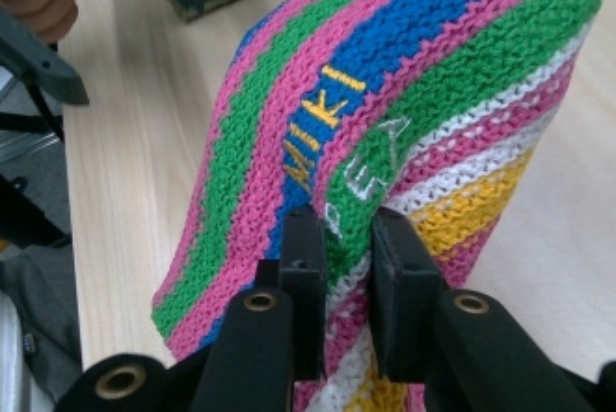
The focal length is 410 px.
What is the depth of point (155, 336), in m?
0.201
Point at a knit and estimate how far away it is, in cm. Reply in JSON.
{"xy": [399, 81], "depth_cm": 8.2}
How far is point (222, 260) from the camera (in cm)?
11.3
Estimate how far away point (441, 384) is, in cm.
6.5
